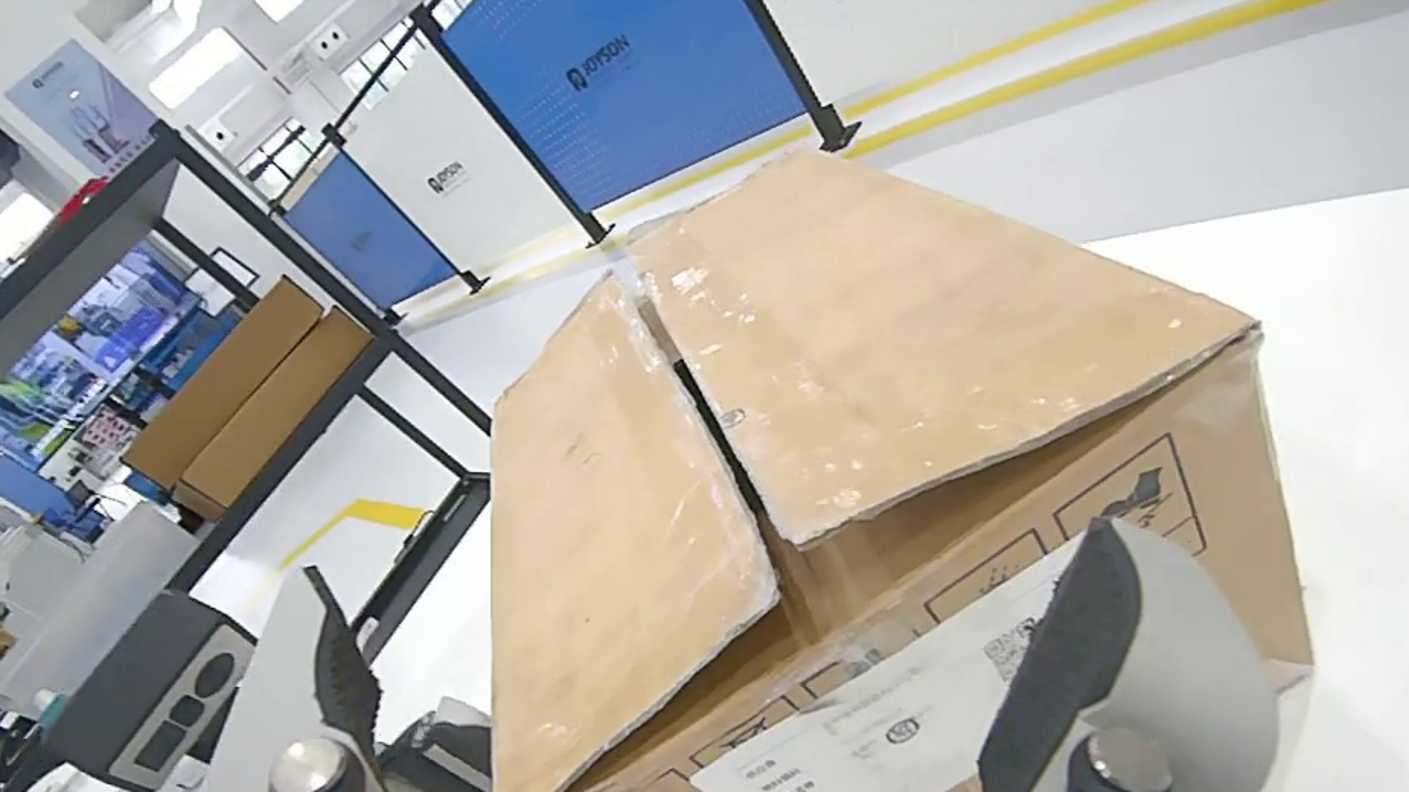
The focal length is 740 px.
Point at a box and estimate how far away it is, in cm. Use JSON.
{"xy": [844, 439], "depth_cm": 20.6}
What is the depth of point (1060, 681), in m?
0.09
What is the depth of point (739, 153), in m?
2.71
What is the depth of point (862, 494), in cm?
18.8
